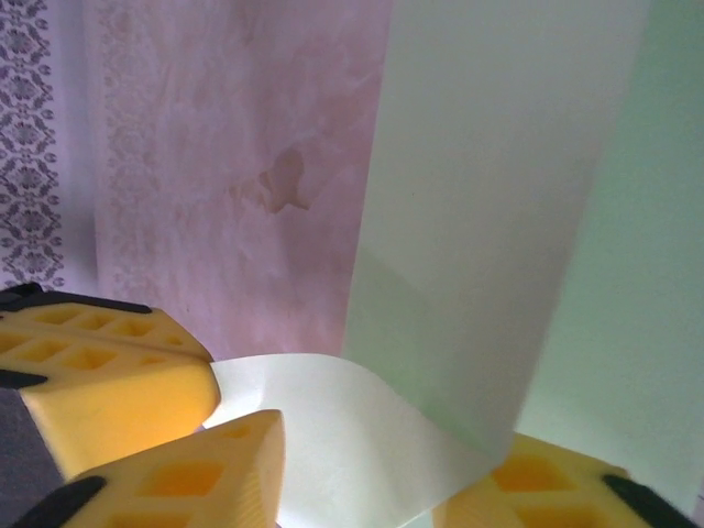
Input: quick check: the point at 119,65 or the point at 325,329 closer to cam?
Output: point at 325,329
Input: From this vantage point, how far off is the point at 173,444 (inches)? Number only.
Output: 2.9
Input: Give the depth of the point at 373,96 relative to the camera. (in inches) Number only.
Output: 5.7
Input: need distance the point at 182,261 to the point at 373,96
(in inches) Number only.
Output: 8.6
Input: How far back from the lens is the point at 182,261 (inches)? Number only.
Output: 12.2
Input: Estimate the distance that separates the point at 51,465 and the point at 173,444. (in inches) Number only.
Output: 1.7
Input: camera to the point at 403,254 distance pls
(in inches) Number only.
Output: 5.4
